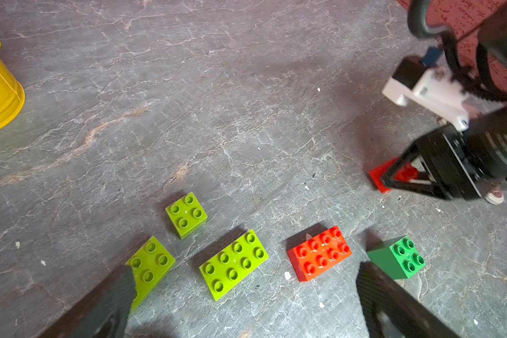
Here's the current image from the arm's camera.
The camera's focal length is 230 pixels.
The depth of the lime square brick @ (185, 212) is 9 inches.
